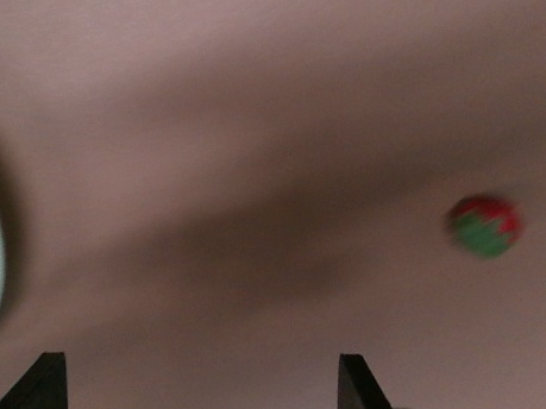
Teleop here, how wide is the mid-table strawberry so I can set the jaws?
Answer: 34mm.
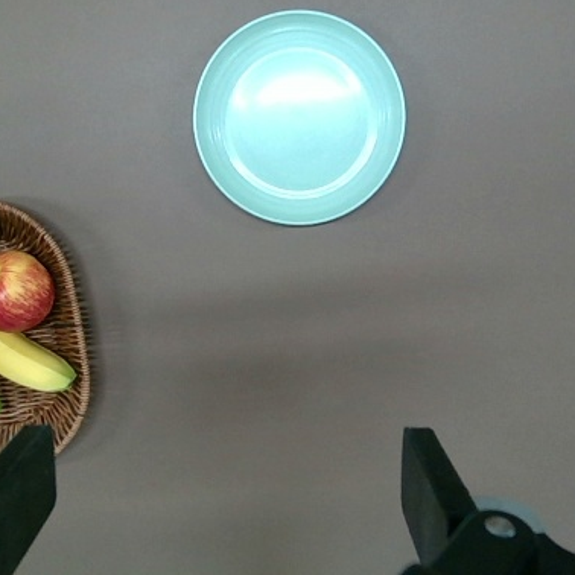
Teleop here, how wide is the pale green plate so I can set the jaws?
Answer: 199mm.
